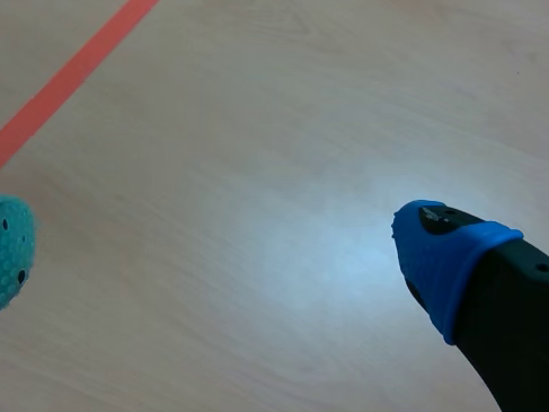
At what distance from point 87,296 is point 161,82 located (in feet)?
0.55

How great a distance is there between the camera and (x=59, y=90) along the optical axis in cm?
31.7

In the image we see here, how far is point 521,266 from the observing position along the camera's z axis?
75mm

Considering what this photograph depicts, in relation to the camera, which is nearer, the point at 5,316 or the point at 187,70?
the point at 5,316

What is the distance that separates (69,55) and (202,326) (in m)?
0.23

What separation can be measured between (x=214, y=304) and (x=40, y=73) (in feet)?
0.71

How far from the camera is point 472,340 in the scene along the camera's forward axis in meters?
0.09

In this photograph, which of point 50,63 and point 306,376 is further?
point 50,63

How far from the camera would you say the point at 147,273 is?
0.909 ft

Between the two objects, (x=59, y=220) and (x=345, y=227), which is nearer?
(x=59, y=220)

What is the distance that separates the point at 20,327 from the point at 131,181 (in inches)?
4.45

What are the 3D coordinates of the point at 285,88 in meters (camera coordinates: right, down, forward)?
(0.009, -0.093, 0.352)

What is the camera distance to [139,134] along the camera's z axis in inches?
12.37

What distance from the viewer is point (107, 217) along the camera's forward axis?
0.941 feet

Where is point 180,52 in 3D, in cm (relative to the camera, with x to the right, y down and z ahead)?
(-7.5, -12.3, 34.9)

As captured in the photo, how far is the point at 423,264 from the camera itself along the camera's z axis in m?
0.10

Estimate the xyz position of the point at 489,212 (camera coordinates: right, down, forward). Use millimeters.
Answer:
(163, 5, 339)

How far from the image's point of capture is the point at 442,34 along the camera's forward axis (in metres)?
0.41

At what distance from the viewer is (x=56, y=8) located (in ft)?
1.13

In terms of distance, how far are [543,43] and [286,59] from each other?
0.26 m

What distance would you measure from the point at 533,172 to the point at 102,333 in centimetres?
34.5

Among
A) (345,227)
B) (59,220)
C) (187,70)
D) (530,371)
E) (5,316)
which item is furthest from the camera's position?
(187,70)

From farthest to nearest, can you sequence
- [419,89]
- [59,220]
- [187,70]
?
1. [419,89]
2. [187,70]
3. [59,220]
